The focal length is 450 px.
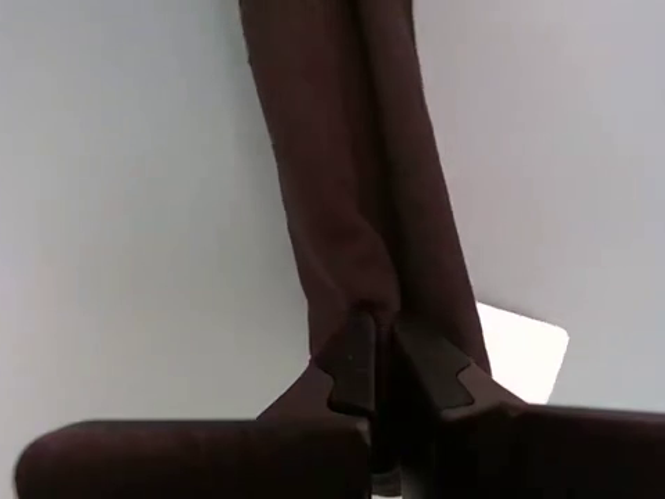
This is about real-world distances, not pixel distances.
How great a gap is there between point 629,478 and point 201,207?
0.499 feet

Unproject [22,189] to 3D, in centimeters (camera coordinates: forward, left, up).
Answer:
(16.5, 11.6, 2.3)

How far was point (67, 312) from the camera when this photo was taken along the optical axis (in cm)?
16.7

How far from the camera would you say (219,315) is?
166 mm

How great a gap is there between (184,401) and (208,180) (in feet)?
0.271

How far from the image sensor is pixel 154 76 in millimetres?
163

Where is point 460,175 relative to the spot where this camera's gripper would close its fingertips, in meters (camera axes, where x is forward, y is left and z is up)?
(0.052, -0.036, 0.046)

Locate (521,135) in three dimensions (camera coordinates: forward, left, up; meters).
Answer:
(0.161, -0.068, 0.041)

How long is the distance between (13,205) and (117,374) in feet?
0.244

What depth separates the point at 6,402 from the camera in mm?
168

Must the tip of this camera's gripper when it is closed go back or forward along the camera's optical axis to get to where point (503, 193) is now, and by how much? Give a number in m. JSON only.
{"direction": "forward", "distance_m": 0.053}

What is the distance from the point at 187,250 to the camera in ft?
0.543

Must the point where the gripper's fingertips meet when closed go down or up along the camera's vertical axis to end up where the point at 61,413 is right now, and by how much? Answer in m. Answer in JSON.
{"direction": "down", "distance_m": 0.043}

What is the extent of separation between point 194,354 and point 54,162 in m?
0.088

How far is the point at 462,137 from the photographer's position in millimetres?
161

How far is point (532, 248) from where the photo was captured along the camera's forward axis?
0.163m

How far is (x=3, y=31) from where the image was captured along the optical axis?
0.163 meters

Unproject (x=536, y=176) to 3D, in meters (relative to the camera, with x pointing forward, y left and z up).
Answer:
(0.162, -0.073, 0.026)

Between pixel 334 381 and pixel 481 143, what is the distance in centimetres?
12.3

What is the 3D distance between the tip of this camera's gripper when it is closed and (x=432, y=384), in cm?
4.3

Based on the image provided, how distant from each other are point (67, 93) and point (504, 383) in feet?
0.632

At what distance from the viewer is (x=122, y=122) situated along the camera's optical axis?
0.164 meters
